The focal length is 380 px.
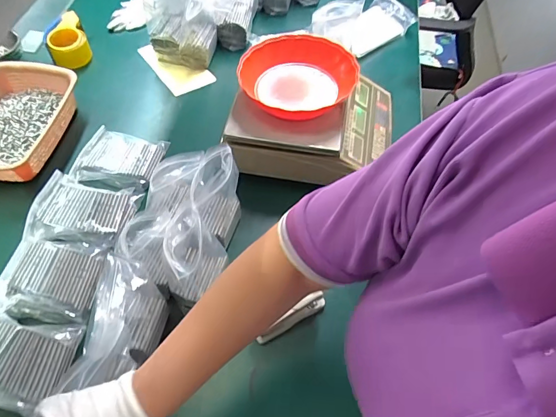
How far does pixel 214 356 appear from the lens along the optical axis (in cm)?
36.1

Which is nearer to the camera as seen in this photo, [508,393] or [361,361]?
[508,393]

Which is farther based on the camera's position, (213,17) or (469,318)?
(213,17)

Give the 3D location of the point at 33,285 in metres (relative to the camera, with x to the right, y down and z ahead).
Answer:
(-0.377, 0.118, 0.557)

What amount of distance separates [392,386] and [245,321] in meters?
0.143

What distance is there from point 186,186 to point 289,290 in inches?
13.88

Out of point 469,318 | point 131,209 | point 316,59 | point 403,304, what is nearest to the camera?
point 469,318

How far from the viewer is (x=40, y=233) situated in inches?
24.38

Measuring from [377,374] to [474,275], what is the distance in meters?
0.123

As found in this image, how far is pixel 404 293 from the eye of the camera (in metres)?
0.284

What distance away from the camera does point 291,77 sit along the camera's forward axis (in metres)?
0.756

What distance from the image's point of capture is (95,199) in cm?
65.2

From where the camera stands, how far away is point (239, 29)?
3.166ft

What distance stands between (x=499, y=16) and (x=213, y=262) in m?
1.169

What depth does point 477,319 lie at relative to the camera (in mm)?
232

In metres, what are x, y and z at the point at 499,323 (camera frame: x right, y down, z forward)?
(0.122, 0.064, 0.219)

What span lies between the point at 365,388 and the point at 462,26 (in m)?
1.164

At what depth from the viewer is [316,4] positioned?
1.117m

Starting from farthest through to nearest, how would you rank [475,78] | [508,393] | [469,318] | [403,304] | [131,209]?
[475,78], [131,209], [403,304], [469,318], [508,393]

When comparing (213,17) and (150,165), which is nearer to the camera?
(150,165)

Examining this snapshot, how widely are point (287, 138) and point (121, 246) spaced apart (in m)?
0.328

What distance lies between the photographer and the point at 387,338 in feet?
0.977

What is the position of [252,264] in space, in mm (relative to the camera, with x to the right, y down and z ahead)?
(-26, 54, 366)
